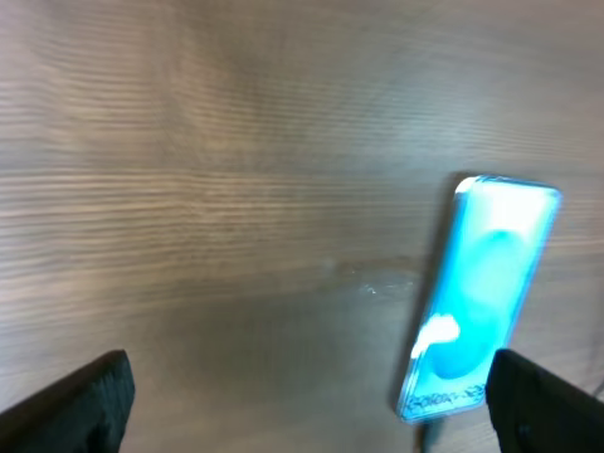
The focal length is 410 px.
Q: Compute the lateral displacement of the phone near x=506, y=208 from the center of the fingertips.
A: Right 100 millimeters
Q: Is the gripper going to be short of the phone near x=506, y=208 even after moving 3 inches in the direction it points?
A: Yes
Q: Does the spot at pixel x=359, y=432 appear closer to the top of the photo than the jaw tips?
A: No
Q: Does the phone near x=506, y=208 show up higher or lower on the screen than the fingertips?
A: Higher
